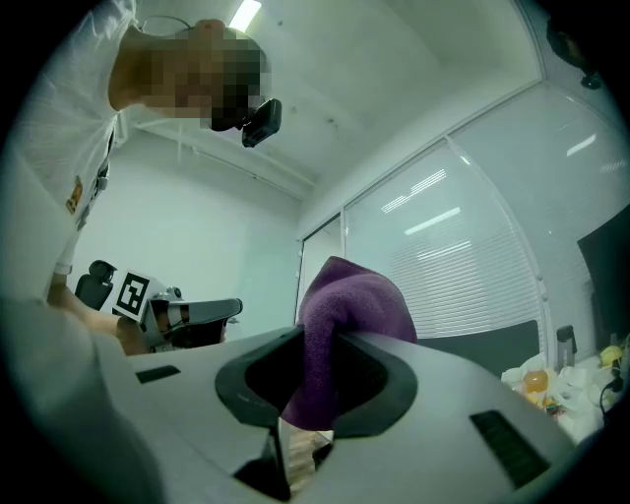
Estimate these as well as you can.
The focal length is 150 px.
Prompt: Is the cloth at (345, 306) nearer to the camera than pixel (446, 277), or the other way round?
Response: Out of pixel (446, 277) and the cloth at (345, 306), closest to the camera is the cloth at (345, 306).

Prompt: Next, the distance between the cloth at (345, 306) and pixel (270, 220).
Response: Pixel (270, 220) lies at a distance from the cloth at (345, 306) of about 2.41m.

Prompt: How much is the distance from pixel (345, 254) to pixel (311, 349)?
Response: The segment joining pixel (345, 254) and pixel (311, 349) has a length of 1.40m.

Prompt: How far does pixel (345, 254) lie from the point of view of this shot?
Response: The distance from the camera to pixel (345, 254) is 1.46m.

